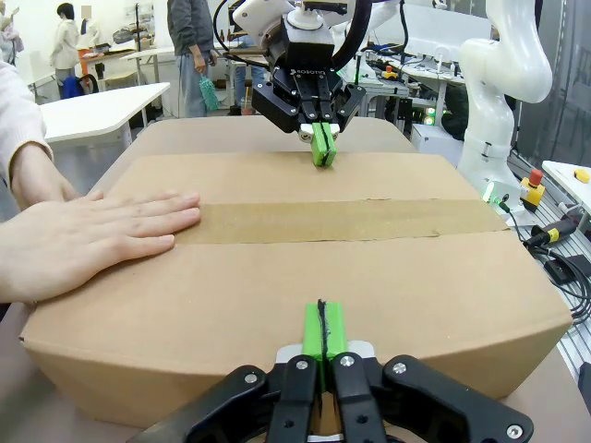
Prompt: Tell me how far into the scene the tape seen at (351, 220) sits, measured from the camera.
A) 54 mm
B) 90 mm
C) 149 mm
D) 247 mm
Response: D) 247 mm

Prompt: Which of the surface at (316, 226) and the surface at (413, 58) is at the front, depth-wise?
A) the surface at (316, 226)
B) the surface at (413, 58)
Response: A) the surface at (316, 226)

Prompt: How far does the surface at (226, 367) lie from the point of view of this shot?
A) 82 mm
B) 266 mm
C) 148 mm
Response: C) 148 mm

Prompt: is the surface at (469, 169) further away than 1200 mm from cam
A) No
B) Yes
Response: A) No

